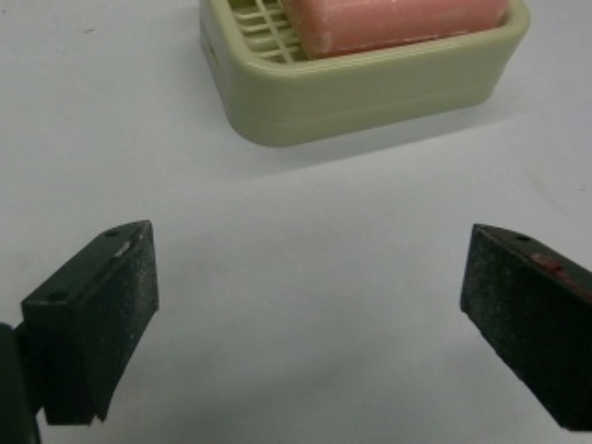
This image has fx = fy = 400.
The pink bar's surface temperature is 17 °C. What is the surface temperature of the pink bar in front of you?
The pink bar's surface temperature is 17 °C.
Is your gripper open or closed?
Your gripper is open.
How far is the soap at <396, 21> from the dish at <357, 87>, in centimeters?
2.6 centimetres
Can you tell me whether the point at <544, 106> or the soap at <396, 21> is closer to the camera?
The soap at <396, 21>
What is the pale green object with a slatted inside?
A soap dish
Find the distance between the point at <332, 280> and the camera. [centimeters]
13.3 centimetres
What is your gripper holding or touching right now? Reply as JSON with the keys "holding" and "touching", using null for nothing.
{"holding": null, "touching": null}
